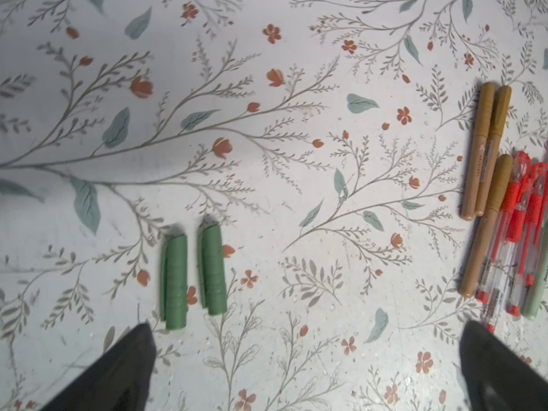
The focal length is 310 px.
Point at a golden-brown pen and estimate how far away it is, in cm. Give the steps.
Pixel: (486, 95)
Opposite edges: (467, 220), (489, 82)
Apparent size = sqrt((489 - 467)^2 + (220 - 82)^2) = 140 px
Actual size ≈ 13.6 cm
Distance = focal length * actual size / apparent size = 310 * 13.6 / 140 = 30.1 cm
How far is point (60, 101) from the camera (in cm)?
22.0
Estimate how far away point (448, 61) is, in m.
0.32
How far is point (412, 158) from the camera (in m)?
0.29
